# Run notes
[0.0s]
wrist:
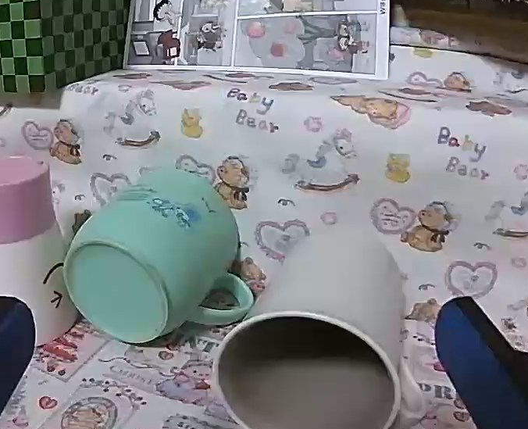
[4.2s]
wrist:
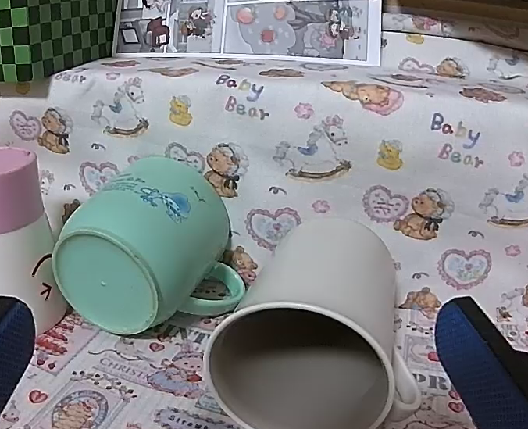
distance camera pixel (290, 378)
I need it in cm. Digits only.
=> 25.1
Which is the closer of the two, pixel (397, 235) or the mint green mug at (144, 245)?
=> mint green mug at (144, 245)
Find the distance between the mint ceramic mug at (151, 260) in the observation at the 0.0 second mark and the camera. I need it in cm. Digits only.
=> 25.3
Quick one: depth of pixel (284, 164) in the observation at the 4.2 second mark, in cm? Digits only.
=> 29.8
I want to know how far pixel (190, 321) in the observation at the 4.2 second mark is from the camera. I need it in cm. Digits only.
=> 30.4
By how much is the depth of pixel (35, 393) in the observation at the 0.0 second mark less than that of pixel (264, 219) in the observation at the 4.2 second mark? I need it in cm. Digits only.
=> 8.4
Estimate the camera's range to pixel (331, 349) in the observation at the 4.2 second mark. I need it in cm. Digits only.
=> 26.8
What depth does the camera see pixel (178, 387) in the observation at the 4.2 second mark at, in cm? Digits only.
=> 24.7
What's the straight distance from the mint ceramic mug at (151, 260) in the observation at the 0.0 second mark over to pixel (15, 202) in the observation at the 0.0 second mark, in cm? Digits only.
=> 8.5
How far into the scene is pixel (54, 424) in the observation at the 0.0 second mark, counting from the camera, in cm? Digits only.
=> 21.6
